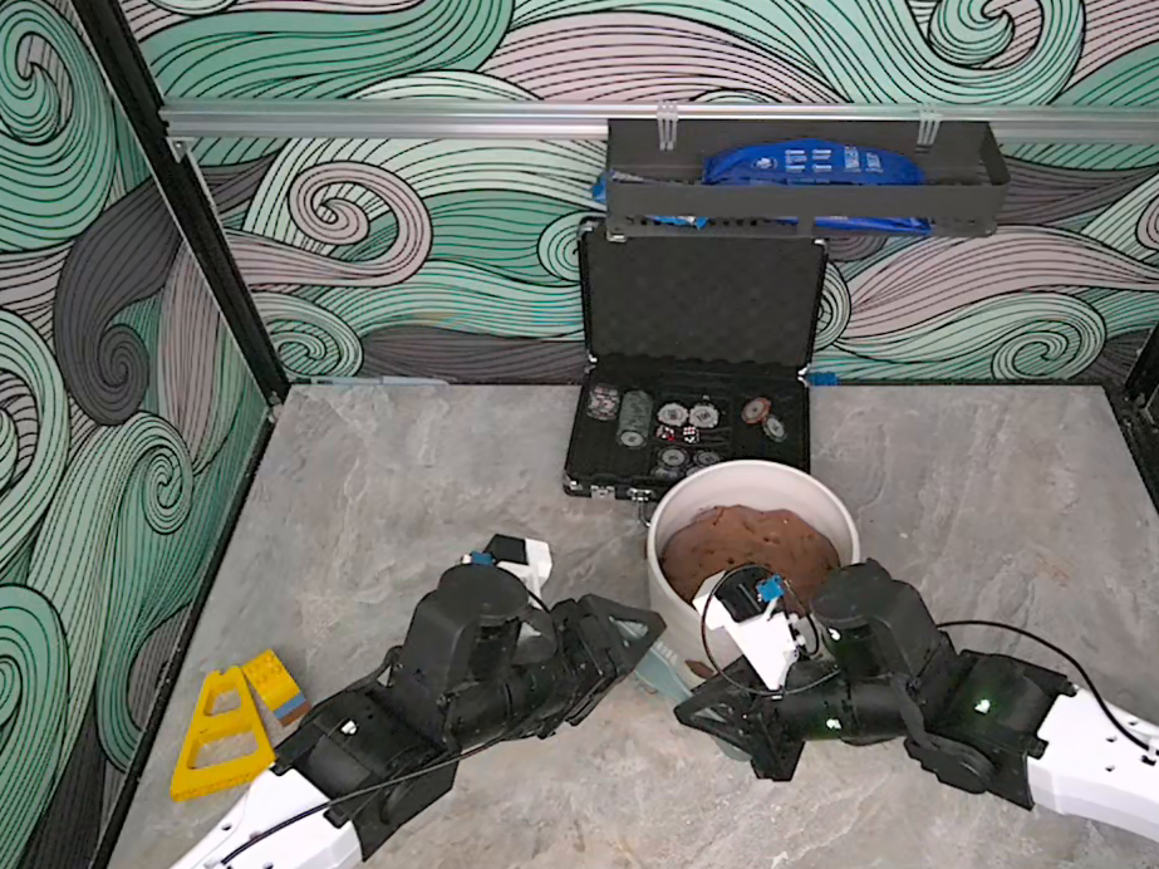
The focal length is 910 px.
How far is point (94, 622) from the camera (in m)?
0.895
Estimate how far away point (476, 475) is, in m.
1.136
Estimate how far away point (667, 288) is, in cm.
112.2
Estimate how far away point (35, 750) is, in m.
0.808
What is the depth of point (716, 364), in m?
1.194
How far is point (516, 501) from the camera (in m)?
1.107
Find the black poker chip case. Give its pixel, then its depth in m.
(700, 343), 1.179 m
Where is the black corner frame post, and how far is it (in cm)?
(251, 344), 119.5 cm
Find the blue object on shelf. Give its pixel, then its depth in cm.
(726, 166), 94.9 cm
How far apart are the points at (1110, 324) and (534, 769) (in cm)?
91.7
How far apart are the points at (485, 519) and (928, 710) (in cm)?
64.8
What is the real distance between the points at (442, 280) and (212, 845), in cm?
80.3
